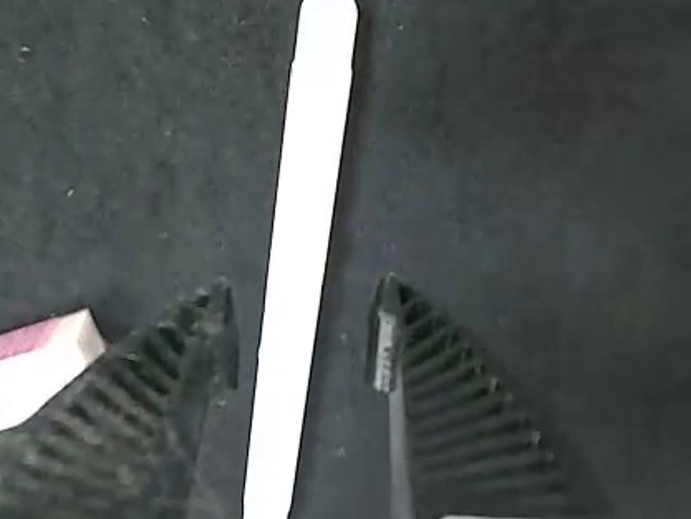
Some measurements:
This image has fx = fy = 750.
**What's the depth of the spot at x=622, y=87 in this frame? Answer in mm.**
156

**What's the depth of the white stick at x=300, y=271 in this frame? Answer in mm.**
167

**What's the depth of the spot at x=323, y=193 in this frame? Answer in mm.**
160

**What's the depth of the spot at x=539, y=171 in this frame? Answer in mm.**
162

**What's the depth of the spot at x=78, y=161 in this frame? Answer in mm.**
157

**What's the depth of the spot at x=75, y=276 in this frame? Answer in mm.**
168

